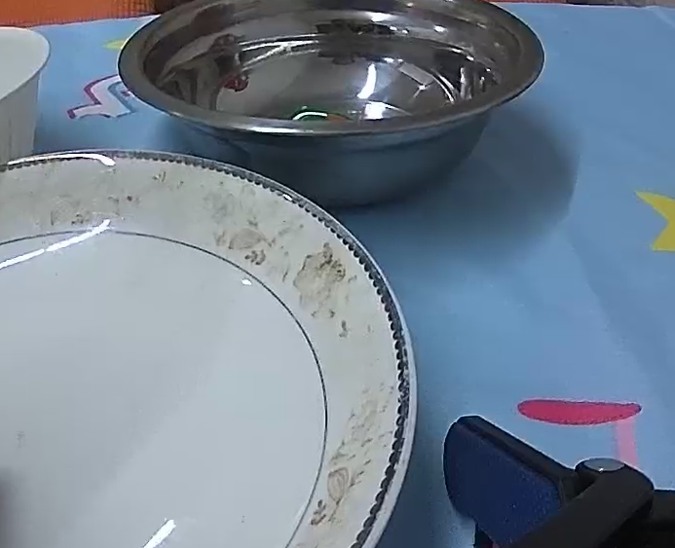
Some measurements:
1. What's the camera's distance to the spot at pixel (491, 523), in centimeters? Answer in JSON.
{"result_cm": 11.6}
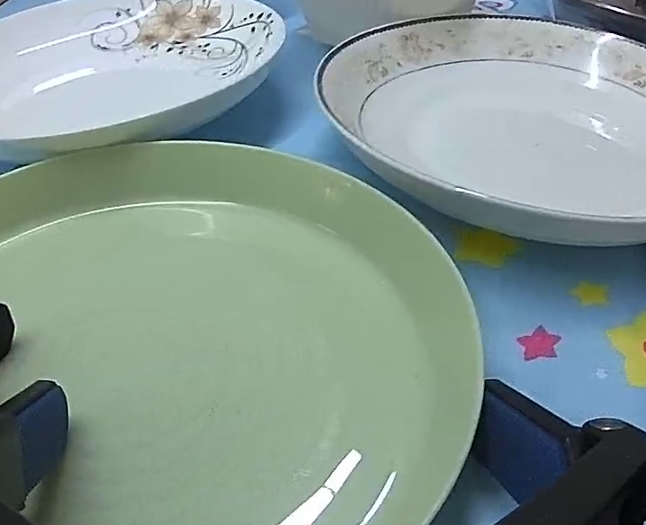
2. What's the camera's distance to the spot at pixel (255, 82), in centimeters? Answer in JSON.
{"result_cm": 25.5}
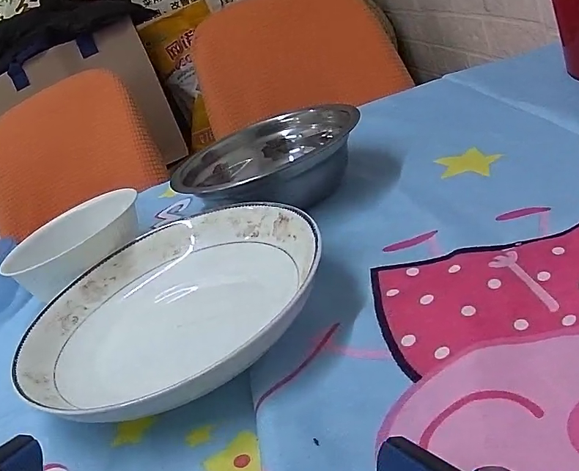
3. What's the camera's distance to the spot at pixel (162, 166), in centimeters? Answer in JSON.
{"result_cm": 94.4}
